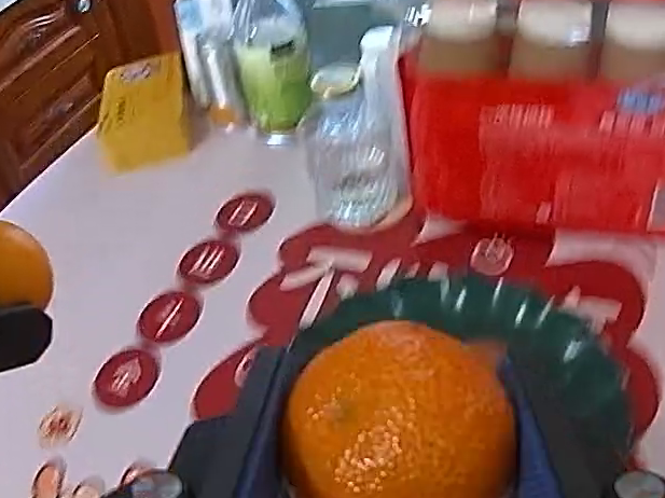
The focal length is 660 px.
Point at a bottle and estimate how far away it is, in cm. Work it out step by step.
Location: (269, 40)
Opposite edges: (234, 57), (308, 42)
Apparent span = √((308 - 234)² + (57 - 42)²) = 76 px
Actual span ≈ 7.6 cm
Distance from the camera = focal length · actual span / apparent span = 660 · 7.6 / 76 = 66.0 cm
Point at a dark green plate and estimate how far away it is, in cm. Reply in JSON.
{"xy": [473, 307], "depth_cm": 47.0}
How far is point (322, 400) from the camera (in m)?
0.10
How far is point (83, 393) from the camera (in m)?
0.46
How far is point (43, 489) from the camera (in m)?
0.39
